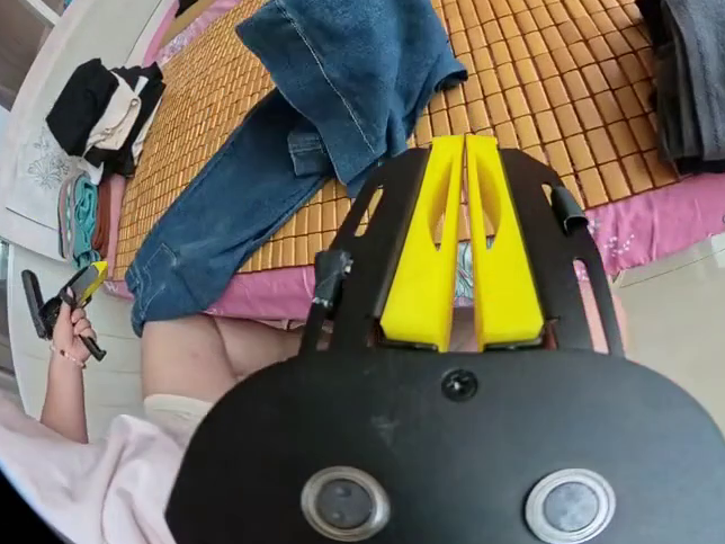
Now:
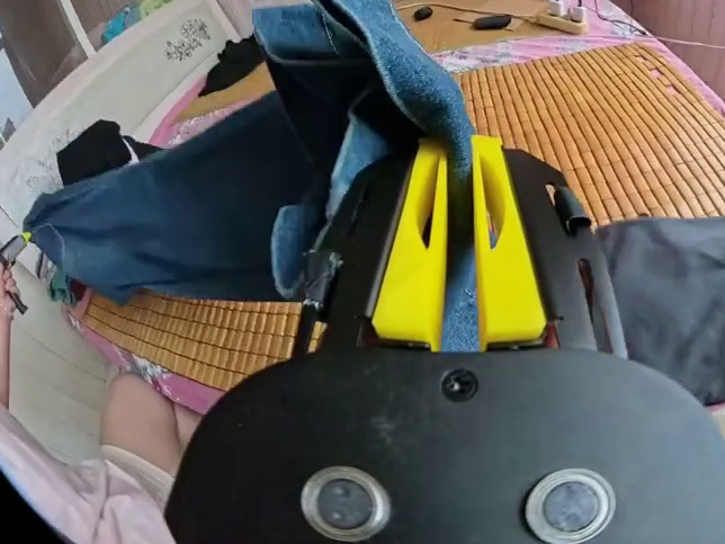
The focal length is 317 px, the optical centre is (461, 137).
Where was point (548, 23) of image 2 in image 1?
out of view
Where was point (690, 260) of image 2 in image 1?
out of view
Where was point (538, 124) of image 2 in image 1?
out of view
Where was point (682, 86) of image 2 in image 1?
out of view
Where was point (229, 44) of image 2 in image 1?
out of view
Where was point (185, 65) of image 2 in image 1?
out of view
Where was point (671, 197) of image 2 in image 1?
out of view
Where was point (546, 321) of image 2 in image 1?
on the gripper
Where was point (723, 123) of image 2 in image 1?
out of view
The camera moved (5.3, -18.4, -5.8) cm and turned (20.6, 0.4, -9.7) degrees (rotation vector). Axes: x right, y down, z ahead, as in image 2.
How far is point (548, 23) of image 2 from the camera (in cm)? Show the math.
Same point in image 1: out of view, so can't triangulate
Estimated depth ≈ 116.7 cm
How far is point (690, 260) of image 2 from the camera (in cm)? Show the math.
Same point in image 1: out of view, so can't triangulate
Estimated depth ≈ 32.4 cm
